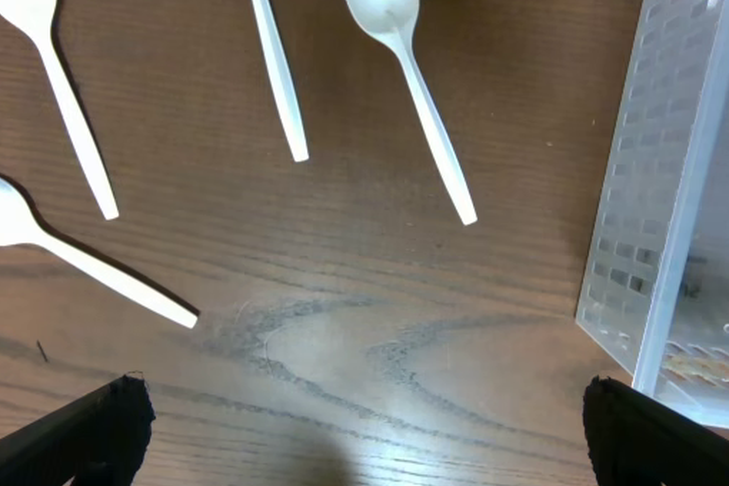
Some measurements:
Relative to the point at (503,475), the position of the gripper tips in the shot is higher.
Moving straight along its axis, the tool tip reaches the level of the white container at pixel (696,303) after 0.155 metres.
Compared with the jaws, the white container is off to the right.
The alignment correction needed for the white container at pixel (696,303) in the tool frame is 0.196 metres to the right and 0.079 metres down.
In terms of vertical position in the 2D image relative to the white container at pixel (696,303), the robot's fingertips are further down.
